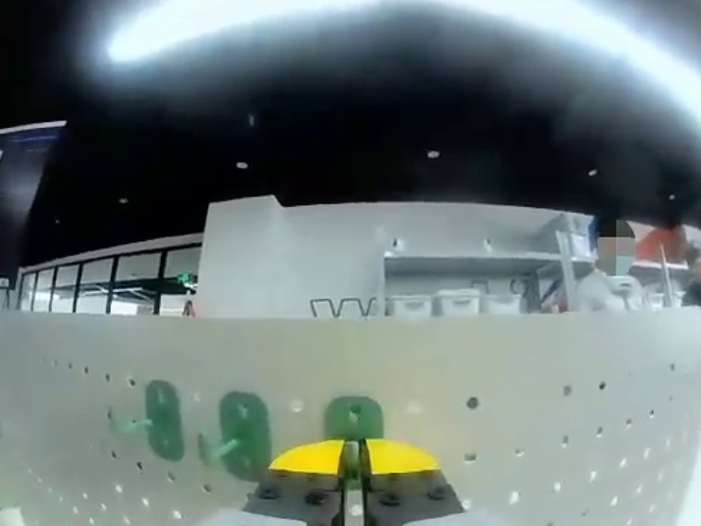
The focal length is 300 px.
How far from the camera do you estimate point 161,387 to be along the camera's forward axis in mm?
128

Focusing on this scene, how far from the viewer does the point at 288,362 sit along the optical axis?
127mm

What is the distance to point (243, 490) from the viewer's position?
10.9cm

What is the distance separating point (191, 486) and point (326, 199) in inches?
117.36

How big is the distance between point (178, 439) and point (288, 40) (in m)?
2.03

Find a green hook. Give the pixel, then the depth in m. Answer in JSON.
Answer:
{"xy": [355, 417], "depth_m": 0.121}

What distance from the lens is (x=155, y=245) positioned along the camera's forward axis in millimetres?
3558

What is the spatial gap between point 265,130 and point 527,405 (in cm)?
245.3

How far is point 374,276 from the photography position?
272.1 centimetres

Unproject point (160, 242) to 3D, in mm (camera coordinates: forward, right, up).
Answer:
(3572, -2589, 352)

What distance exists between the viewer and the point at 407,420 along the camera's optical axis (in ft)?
0.39

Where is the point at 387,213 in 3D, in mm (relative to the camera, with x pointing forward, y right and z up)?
(2914, 353, 483)

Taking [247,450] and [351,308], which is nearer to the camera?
[247,450]

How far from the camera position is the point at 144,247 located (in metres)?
3.56

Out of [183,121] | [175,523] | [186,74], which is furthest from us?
[183,121]

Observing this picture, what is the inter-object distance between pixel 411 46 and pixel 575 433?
202.2 cm

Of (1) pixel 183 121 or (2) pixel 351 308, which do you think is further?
(2) pixel 351 308

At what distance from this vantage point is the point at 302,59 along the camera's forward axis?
1.62m
